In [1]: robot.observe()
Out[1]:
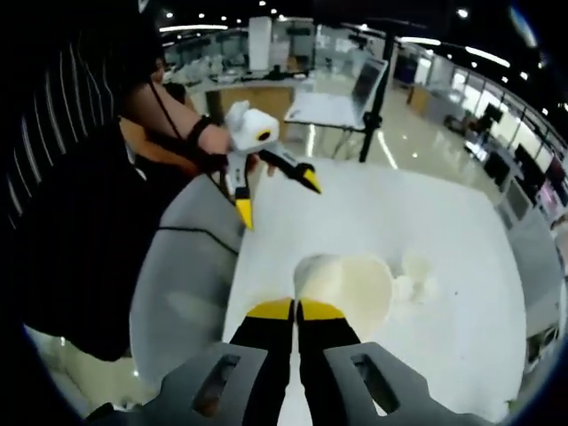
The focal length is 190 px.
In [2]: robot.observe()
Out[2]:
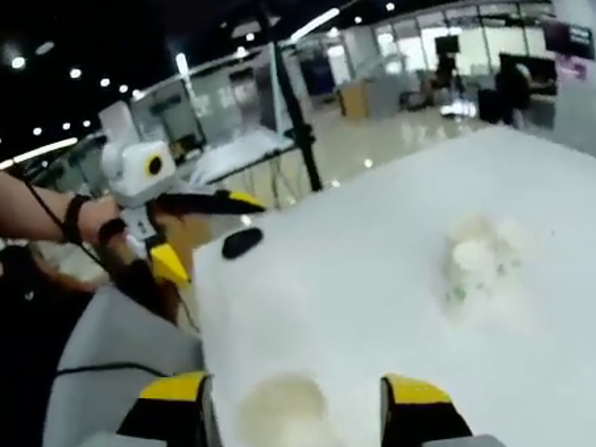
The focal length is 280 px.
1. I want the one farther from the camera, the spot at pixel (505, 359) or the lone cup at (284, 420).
The spot at pixel (505, 359) is further.
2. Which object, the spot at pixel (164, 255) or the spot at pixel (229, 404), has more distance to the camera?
It would be the spot at pixel (229, 404).
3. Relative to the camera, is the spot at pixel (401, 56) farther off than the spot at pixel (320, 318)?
yes
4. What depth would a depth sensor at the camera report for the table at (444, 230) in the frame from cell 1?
The camera is 1.6 ft from the table at (444, 230) in the frame from cell 1.
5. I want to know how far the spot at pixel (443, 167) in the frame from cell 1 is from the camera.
Approximately 7.6 ft.
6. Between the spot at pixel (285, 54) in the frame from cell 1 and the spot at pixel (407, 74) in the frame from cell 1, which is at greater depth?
The spot at pixel (285, 54) in the frame from cell 1 is farther.
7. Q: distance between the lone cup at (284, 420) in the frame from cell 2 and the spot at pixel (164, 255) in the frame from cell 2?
Somewhere around 0.6 ft.
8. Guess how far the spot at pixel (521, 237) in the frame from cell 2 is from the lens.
The spot at pixel (521, 237) in the frame from cell 2 sits about 0.9 ft away.
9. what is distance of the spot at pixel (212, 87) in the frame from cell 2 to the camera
19.0 ft or so.
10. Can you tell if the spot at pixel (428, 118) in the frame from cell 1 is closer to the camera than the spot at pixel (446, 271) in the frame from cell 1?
no
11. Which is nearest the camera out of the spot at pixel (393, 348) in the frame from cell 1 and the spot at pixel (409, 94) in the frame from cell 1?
The spot at pixel (393, 348) in the frame from cell 1 is the nearer one.
